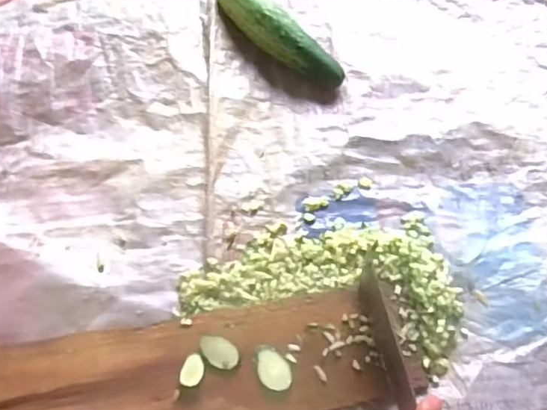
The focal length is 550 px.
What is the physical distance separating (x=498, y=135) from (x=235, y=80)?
0.41 m

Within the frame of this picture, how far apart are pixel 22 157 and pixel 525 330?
2.427 ft

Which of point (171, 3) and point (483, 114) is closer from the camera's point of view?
point (483, 114)

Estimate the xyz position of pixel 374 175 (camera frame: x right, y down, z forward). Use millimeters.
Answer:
(148, -44, 794)

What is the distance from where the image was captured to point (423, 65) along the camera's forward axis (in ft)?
2.91

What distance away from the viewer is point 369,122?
823mm

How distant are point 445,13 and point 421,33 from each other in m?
0.07

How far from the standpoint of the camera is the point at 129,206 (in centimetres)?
77.5

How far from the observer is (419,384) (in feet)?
2.17

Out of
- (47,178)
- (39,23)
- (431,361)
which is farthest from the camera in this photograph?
(39,23)

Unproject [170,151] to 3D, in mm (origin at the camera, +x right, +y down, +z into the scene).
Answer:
(-149, -79, 822)

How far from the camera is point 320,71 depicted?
0.83 metres

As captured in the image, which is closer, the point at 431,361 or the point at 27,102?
the point at 431,361

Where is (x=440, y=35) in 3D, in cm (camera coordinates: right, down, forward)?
(28.0, -28.4, 90.3)

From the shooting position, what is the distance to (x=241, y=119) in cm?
82.7

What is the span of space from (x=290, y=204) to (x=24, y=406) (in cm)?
40.0

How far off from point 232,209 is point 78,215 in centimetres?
21.3

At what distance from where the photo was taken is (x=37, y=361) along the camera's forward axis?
677 millimetres

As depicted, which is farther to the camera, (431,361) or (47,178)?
(47,178)

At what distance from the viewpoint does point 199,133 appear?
0.83 metres

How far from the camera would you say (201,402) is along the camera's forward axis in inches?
25.48

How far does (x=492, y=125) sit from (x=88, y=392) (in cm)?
65.7

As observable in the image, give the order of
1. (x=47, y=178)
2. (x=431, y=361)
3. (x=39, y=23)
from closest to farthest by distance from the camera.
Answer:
(x=431, y=361) < (x=47, y=178) < (x=39, y=23)
